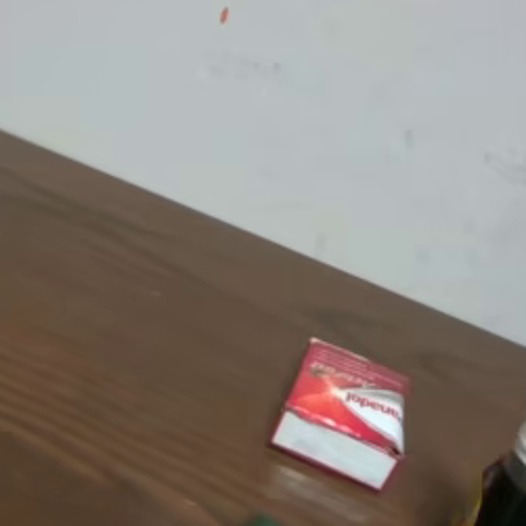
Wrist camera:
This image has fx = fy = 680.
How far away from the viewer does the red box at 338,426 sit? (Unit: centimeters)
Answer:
It's 36.6 centimeters away.
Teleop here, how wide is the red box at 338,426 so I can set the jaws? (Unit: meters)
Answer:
I'd estimate 0.065 meters.
